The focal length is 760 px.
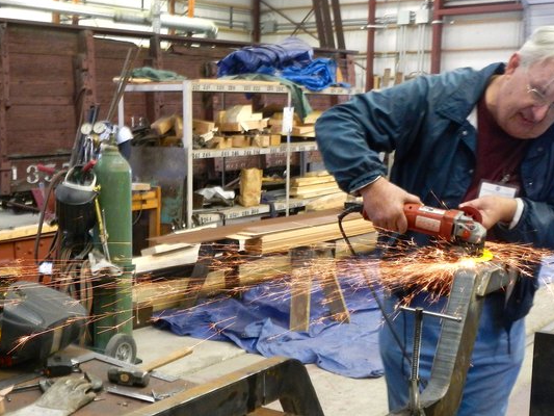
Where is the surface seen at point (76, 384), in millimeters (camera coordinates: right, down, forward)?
(-636, 558, 2330)

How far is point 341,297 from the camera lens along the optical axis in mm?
6092

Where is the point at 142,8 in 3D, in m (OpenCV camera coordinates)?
(-2.86, -4.21, 16.38)

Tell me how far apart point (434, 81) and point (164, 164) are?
17.0 feet

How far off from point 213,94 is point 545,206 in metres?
7.58

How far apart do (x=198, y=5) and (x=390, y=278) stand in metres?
16.5

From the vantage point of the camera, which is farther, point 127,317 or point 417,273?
point 127,317

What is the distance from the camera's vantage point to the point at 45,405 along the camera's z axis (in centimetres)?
218

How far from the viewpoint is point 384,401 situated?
14.7ft

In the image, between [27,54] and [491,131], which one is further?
[27,54]

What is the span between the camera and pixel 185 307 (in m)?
6.31

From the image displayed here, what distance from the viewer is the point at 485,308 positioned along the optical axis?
235 cm

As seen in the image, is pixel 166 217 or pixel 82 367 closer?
pixel 82 367

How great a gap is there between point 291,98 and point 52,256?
4741 millimetres

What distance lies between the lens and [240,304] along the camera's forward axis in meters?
6.26

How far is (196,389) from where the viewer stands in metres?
1.73

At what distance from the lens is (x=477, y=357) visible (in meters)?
2.36

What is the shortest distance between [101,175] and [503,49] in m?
14.2

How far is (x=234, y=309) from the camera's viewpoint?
6.24 meters

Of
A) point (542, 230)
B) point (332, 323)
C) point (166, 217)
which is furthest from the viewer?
point (166, 217)

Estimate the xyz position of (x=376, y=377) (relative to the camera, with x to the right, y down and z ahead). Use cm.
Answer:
(64, 108, 484)

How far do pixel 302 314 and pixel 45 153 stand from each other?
393 cm

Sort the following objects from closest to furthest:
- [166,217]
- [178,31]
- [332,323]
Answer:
[332,323] → [166,217] → [178,31]
